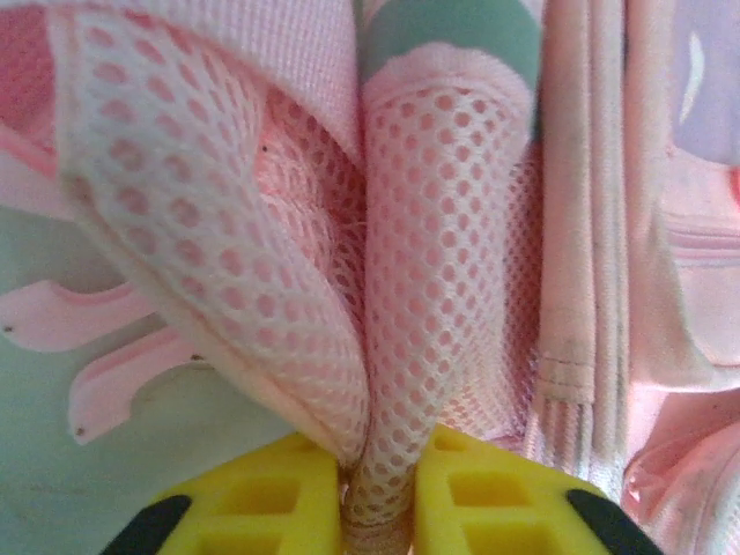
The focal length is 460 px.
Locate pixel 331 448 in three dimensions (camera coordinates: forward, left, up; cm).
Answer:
(7.2, 0.6, -2.7)

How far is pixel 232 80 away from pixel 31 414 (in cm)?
6.5

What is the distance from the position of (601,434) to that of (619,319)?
2.3cm

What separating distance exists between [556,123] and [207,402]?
9.1cm

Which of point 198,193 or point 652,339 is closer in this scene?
point 198,193

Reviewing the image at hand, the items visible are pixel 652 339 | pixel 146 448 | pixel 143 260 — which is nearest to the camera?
pixel 143 260

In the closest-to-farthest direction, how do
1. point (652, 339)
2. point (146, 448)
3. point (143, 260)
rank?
point (143, 260) → point (146, 448) → point (652, 339)

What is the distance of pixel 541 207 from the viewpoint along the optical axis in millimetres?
97

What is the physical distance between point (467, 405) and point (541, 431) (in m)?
0.02

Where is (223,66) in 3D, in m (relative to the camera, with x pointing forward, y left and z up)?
(0.060, 0.020, 0.028)

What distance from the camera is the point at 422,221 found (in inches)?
2.83

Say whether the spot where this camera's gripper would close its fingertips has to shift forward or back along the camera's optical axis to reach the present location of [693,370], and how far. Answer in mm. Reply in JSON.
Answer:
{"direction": "forward", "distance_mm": 25}

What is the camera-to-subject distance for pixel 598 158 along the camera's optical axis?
3.59 inches

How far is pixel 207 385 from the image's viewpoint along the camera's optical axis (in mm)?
94

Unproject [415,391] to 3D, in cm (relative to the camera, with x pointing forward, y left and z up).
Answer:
(7.4, -0.7, -1.9)

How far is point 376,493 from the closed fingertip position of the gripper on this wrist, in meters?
0.02

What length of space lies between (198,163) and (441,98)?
0.04m

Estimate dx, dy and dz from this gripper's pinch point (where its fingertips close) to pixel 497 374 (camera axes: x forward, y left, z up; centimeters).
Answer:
(0.3, -2.5, 1.4)

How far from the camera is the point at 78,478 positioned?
8.1cm

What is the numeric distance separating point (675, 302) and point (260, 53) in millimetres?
114

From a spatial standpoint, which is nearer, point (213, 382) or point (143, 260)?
point (143, 260)

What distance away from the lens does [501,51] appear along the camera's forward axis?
0.07 m

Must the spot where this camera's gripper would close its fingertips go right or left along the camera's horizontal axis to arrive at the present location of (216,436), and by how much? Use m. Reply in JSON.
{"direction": "left", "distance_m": 0.034}

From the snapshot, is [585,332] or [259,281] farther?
[585,332]

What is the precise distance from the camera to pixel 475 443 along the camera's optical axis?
0.08 metres

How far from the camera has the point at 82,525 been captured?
0.08 meters

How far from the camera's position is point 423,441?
0.240 ft
